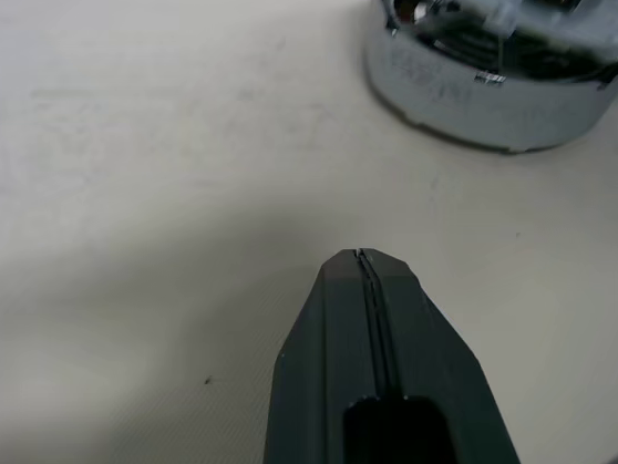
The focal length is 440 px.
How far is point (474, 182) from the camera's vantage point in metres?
0.132

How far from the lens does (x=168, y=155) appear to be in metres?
0.132

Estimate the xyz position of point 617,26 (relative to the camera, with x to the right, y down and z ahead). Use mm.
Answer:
(98, -66, 134)

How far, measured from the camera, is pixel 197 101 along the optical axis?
5.88 inches

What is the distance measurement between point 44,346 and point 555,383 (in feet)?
0.364

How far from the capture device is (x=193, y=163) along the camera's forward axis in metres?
0.131

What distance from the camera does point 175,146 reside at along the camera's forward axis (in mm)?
135

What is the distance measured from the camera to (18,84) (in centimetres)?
15.1

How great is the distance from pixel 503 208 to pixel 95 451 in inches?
4.58

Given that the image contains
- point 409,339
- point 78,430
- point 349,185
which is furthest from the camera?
point 349,185

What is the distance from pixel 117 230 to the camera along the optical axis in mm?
114

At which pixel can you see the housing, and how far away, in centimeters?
(498, 92), 12.7 centimeters

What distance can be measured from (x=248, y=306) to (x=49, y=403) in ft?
0.142

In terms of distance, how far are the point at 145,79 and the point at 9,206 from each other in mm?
65

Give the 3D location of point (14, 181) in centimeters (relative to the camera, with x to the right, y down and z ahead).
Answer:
(-8.2, -1.4, 12.3)

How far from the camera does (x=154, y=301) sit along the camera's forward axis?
0.333ft

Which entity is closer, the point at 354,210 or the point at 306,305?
the point at 306,305

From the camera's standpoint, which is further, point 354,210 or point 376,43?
point 376,43
